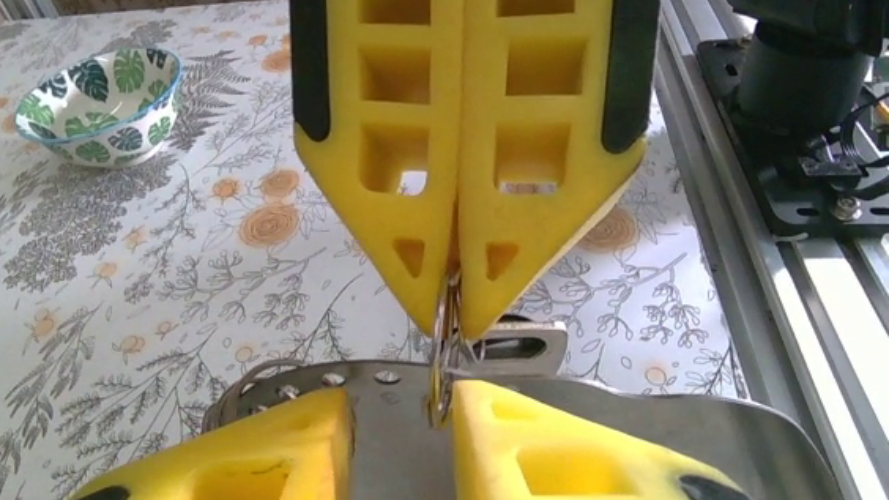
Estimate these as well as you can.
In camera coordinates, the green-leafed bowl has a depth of 16.4 inches.
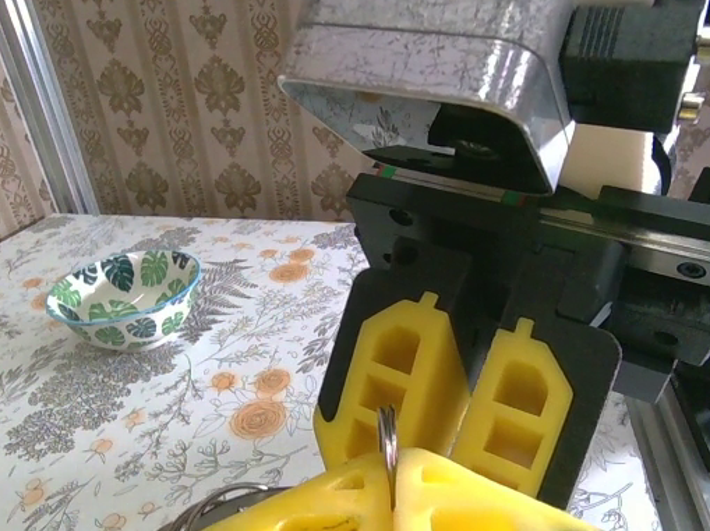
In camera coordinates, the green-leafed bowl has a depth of 19.8 inches.
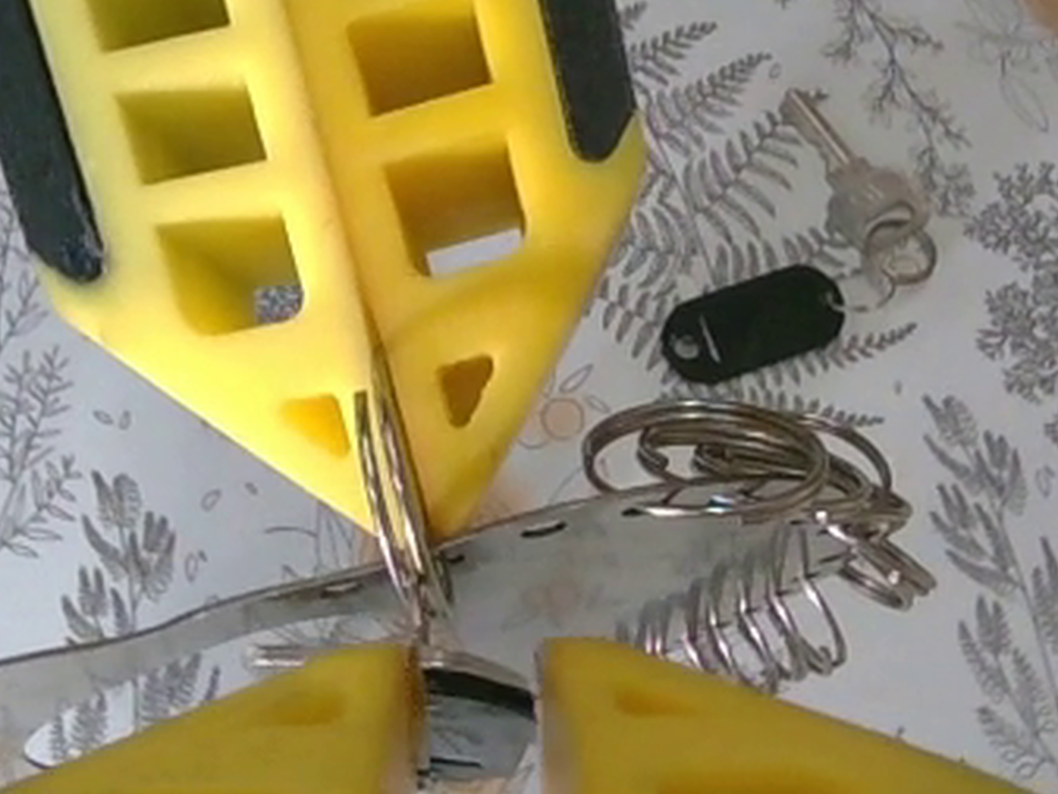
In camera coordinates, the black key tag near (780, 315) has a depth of 12.1 inches.
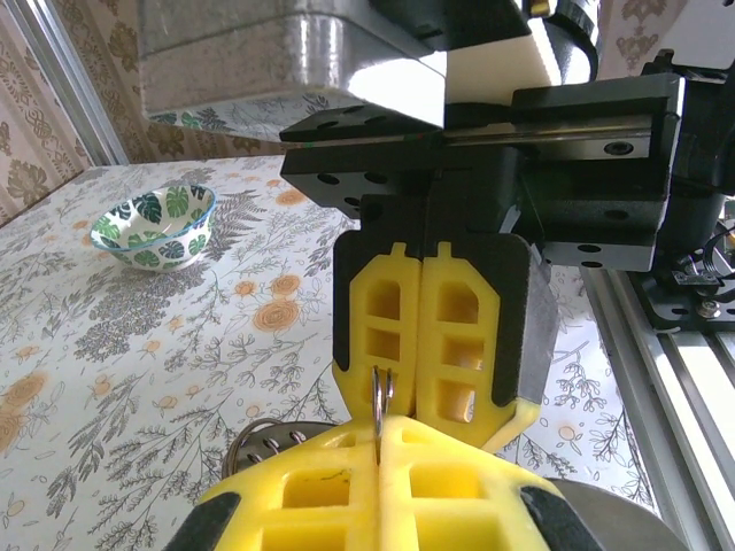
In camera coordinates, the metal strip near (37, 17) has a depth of 25.0 inches.
